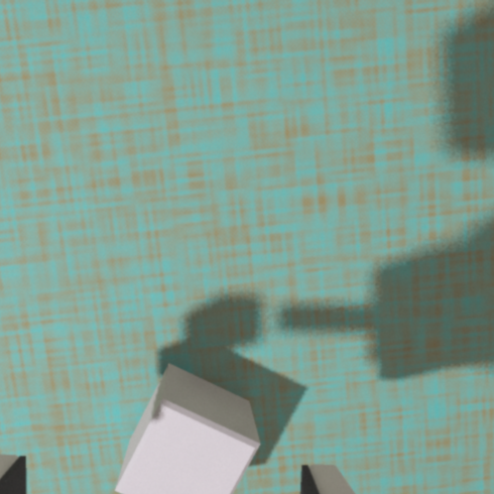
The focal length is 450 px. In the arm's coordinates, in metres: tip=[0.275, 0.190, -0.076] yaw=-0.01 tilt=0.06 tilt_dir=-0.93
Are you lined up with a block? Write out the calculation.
Block: pixel (190, 449)
Going straight down, the gripper lands at: (169, 431)
Gap right in the picture ≈ 0.006 m
Gap up in the picture ≈ -0.006 m
Picture right, in the arm's axes = (cos(yaw), sin(yaw)) = (cos(-0.01), sin(-0.01)) = (1.000, -0.010)
Picture up, in the arm's axes = (-sin(yaw), cos(yaw)) = (0.010, 1.000)
Move = gap right · picture right + gap up · picture up = 0.006 · (1.000, -0.010) + (-0.006) · (0.010, 1.000) = (0.006, -0.006) m
Target = tip + move = (0.275, 0.190) + (0.006, -0.006) = (0.281, 0.184) m
Length of the move = √(0.006² + (-0.006)²) = 0.008 m
Lined up (within 0.02 m)? 0.008 < 0.02, so yes
